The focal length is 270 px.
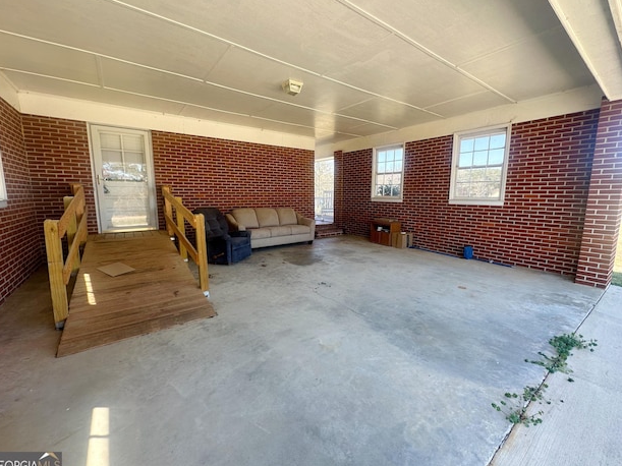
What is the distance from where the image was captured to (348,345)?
227 centimetres

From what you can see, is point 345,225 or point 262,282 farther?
point 345,225

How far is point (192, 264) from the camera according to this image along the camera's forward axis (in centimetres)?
489

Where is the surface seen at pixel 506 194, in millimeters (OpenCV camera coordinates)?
(3550, -695, 4814)

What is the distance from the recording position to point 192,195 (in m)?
5.86

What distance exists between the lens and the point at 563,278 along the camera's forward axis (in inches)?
161

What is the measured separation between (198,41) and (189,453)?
3.41 meters

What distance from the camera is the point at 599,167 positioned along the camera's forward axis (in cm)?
360

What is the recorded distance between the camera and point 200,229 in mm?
3081

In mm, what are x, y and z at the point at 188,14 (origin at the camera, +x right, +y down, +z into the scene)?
(-1062, -1904, 2345)

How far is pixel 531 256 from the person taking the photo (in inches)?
181

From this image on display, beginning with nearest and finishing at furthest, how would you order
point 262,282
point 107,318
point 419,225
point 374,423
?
point 374,423 < point 107,318 < point 262,282 < point 419,225

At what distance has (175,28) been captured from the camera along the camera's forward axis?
256 cm

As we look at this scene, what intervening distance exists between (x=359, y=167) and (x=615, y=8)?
5816 millimetres

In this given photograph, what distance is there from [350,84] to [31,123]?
506cm

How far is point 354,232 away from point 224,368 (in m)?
6.41

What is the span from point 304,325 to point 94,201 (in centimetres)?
477

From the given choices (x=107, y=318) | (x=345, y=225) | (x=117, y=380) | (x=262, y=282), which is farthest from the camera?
(x=345, y=225)

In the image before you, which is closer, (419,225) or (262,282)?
(262,282)

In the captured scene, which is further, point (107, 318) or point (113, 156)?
point (113, 156)

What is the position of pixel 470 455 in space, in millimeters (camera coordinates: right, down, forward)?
(795, 1103, 1326)

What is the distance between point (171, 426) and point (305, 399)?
0.76 m

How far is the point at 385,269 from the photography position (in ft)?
14.8
